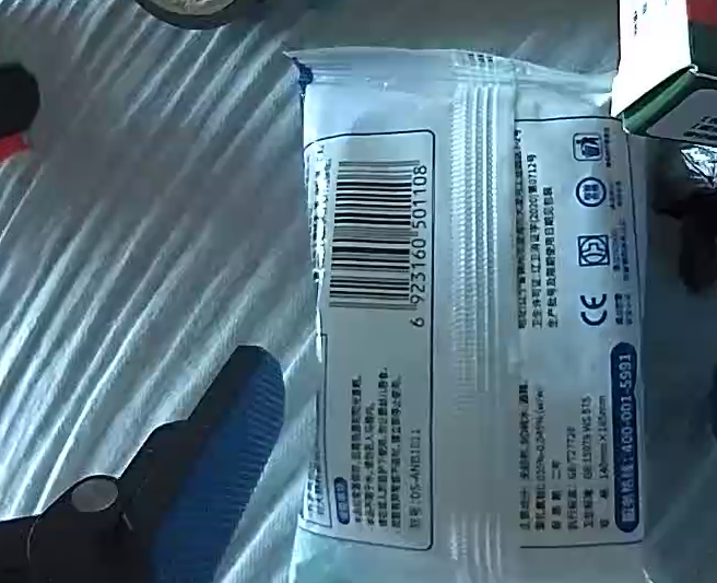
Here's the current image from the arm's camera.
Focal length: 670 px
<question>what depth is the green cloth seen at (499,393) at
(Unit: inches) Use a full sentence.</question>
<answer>I can't find the green cloth in this picture.</answer>
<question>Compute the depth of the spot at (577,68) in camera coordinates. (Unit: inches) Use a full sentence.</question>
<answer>The spot at (577,68) is at a depth of 4.9 inches.</answer>
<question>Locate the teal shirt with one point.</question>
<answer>I can't spot any teal shirt.</answer>
